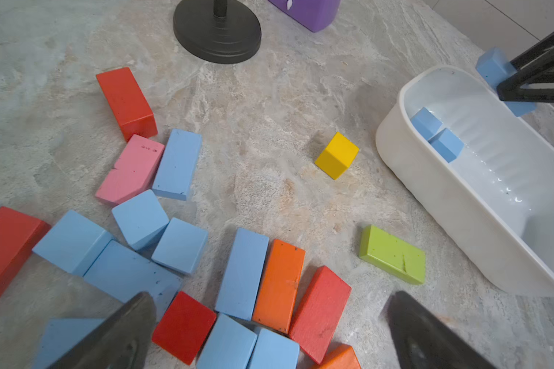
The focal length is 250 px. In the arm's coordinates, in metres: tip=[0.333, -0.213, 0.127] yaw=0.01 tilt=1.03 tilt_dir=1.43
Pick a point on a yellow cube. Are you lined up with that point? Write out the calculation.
Yellow cube: at (338, 156)
Going straight down, the gripper lands at: (242, 308)
Offset right in the picture ≈ 0.085 m
Offset up in the picture ≈ 0.121 m
Picture right, in the arm's axes = (cos(yaw), sin(yaw)) = (cos(0.01), sin(0.01)) = (1.000, 0.010)
Picture up, in the arm's axes = (-sin(yaw), cos(yaw)) = (-0.010, 1.000)
Move = offset right * picture right + offset up * picture up = 0.085 * (1.000, 0.010) + 0.121 * (-0.010, 1.000) = (0.084, 0.122) m
Target = tip + move = (0.333, -0.213) + (0.084, 0.122) = (0.417, -0.091) m
Length of the move = sqrt(0.084^2 + 0.122^2) = 0.148 m
Lined up (within 0.02 m)? 0.148 >= 0.02, so no
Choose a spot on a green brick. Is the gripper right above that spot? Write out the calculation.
Green brick: at (394, 255)
Going straight down, the gripper lands at: (242, 308)
Offset right in the picture ≈ 0.136 m
Offset up in the picture ≈ 0.040 m
Picture right, in the arm's axes = (cos(yaw), sin(yaw)) = (cos(0.01), sin(0.01)) = (1.000, 0.010)
Picture up, in the arm's axes = (-sin(yaw), cos(yaw)) = (-0.010, 1.000)
Move = offset right * picture right + offset up * picture up = 0.136 * (1.000, 0.010) + 0.040 * (-0.010, 1.000) = (0.136, 0.041) m
Target = tip + move = (0.333, -0.213) + (0.136, 0.041) = (0.469, -0.172) m
Length of the move = sqrt(0.136^2 + 0.041^2) = 0.142 m
Lined up (within 0.02 m)? 0.142 >= 0.02, so no
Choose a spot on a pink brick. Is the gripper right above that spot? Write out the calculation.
Pink brick: at (128, 181)
Going straight down, the gripper lands at: (242, 308)
Offset right in the picture ≈ -0.097 m
Offset up in the picture ≈ 0.083 m
Picture right, in the arm's axes = (cos(yaw), sin(yaw)) = (cos(0.01), sin(0.01)) = (1.000, 0.010)
Picture up, in the arm's axes = (-sin(yaw), cos(yaw)) = (-0.010, 1.000)
Move = offset right * picture right + offset up * picture up = -0.097 * (1.000, 0.010) + 0.083 * (-0.010, 1.000) = (-0.098, 0.082) m
Target = tip + move = (0.333, -0.213) + (-0.098, 0.082) = (0.235, -0.131) m
Length of the move = sqrt((-0.098)^2 + 0.082^2) = 0.128 m
Lined up (within 0.02 m)? 0.128 >= 0.02, so no
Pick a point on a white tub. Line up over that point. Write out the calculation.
White tub: at (523, 212)
Going straight down, the gripper lands at: (242, 308)
Offset right in the picture ≈ 0.351 m
Offset up in the picture ≈ 0.099 m
Picture right, in the arm's axes = (cos(yaw), sin(yaw)) = (cos(0.01), sin(0.01)) = (1.000, 0.010)
Picture up, in the arm's axes = (-sin(yaw), cos(yaw)) = (-0.010, 1.000)
Move = offset right * picture right + offset up * picture up = 0.351 * (1.000, 0.010) + 0.099 * (-0.010, 1.000) = (0.350, 0.103) m
Target = tip + move = (0.333, -0.213) + (0.350, 0.103) = (0.683, -0.110) m
Length of the move = sqrt(0.350^2 + 0.103^2) = 0.365 m
Lined up to begin with (within 0.02 m)? 0.365 >= 0.02, so no
